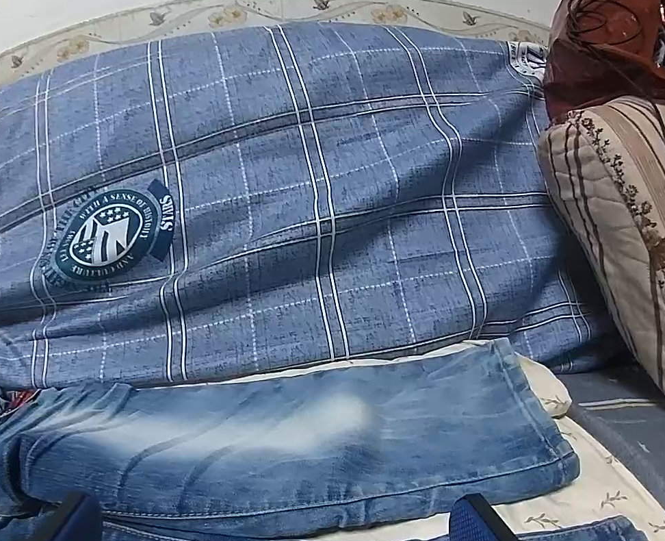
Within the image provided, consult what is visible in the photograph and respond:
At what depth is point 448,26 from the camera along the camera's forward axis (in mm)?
744

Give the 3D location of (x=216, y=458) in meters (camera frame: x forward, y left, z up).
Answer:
(0.246, 0.075, -0.121)

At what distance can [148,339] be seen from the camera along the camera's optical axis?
0.395 meters

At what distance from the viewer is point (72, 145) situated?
1.400 ft

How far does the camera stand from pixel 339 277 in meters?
0.436

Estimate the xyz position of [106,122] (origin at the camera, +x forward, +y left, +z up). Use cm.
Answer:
(43.6, 25.9, 19.5)

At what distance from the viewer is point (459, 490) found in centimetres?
22.2

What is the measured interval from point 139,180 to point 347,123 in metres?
0.244

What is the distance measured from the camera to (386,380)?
35.3 centimetres

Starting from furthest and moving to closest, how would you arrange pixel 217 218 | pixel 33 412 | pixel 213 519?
pixel 217 218 → pixel 33 412 → pixel 213 519

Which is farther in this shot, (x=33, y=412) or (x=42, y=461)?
(x=33, y=412)

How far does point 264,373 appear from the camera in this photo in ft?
1.281

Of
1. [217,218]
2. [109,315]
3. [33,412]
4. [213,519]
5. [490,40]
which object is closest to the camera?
[213,519]

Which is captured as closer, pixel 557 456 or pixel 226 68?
pixel 557 456

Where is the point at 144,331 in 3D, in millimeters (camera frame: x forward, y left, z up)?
(398, 192, -58)

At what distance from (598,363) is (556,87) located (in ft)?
1.195

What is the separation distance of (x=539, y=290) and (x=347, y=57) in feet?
1.167

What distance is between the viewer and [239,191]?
44.2 cm

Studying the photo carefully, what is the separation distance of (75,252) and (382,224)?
32.9 centimetres

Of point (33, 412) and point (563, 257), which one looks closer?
point (33, 412)

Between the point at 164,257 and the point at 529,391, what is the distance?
37.2 cm

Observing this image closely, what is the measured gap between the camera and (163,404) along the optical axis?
332 mm

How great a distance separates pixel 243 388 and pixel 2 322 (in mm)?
305
